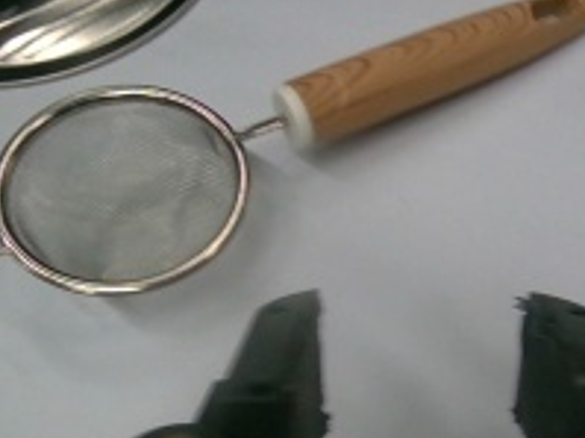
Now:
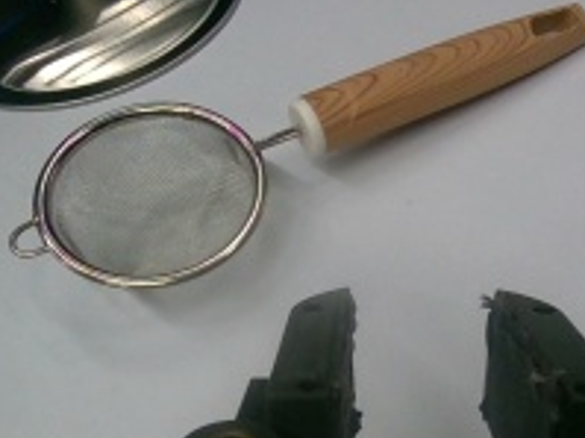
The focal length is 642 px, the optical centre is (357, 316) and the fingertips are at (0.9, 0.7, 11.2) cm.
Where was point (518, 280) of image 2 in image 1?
[522, 283]
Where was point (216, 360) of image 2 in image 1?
[196, 372]
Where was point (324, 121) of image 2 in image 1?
[313, 110]
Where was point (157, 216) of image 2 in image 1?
[127, 211]
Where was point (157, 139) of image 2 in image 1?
[127, 126]
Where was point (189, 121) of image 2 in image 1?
[162, 107]
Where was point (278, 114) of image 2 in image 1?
[261, 101]
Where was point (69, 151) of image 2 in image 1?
[28, 139]
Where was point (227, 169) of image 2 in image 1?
[206, 160]
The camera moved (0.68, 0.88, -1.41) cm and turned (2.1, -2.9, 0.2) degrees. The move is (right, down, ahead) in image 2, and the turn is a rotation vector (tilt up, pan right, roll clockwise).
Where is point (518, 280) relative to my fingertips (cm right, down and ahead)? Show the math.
Same point in image 1: (522, 283)
Lens distortion: small
Without the rotation = (522, 283) rotated by (-2.1, 2.9, -0.2) degrees = (557, 306)
Parallax in x = 557 - 518 = 39 px
Pixels from centre = 557 - 357 = 200 px
Depth = (focal length · move right - pixels from centre · move ahead) / parallax = (642 · 0.68 - 200 · (-1.41)) / 39 = (436.56 - (-282)) / 39 = 718.56 / 39 = 18.4 cm
Right of the camera = (x - centre x) · depth / focal length = (518 - 357) · 18.4 / 642 = 4.6 cm
Down from the camera = (y - centre y) · depth / focal length = (280 - 316) · 18.4 / 642 = -1.0 cm
From the fingertips = (right, down, depth) - fingertips = (4.6, -1.0, 18.4) - (0.9, 0.7, 11.2) = (3.7, -1.7, 7.2) cm
Would the fingertips close on that exact spot? no
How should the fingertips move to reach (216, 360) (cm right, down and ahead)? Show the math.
Same point in image 1: (196, 372)
Lens distortion: small
Without the rotation = (196, 372) rotated by (-2.1, 2.9, -0.2) degrees = (230, 396)
Parallax in y = 396 - 360 = 36 px
Pixels from centre = 396 - 316 = 80 px
Depth = (focal length · move down - pixels from centre · move ahead) / parallax = (642 · 0.88 - 80 · (-1.41)) / 36 = (564.96 - (-112.8)) / 36 = 677.76 / 36 = 18.8 cm
Right of the camera = (x - centre x) · depth / focal length = (216 - 357) · 18.8 / 642 = -4.1 cm
Down from the camera = (y - centre y) · depth / focal length = (360 - 316) · 18.8 / 642 = 1.3 cm
From the fingertips = (right, down, depth) - fingertips = (-4.1, 1.3, 18.8) - (0.9, 0.7, 11.2) = (-5.0, 0.6, 7.6) cm
Would the fingertips close on that exact spot? no
